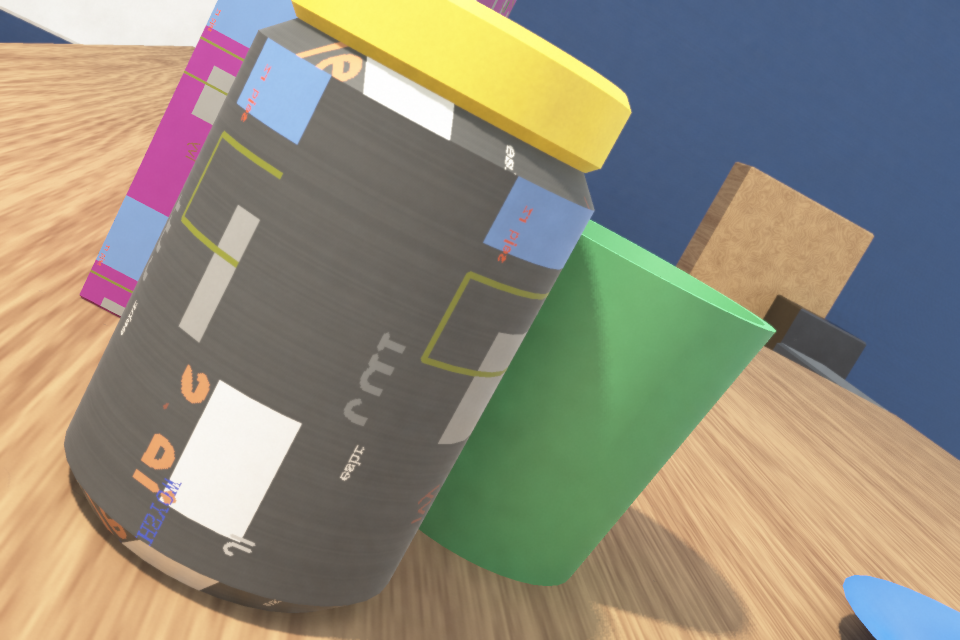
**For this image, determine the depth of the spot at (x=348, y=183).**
~167 millimeters

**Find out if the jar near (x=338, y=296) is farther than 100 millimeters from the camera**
Yes

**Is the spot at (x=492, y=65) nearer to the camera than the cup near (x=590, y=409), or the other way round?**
The spot at (x=492, y=65)

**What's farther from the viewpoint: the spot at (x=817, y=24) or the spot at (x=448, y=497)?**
The spot at (x=817, y=24)

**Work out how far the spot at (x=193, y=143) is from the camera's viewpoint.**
~280 millimeters

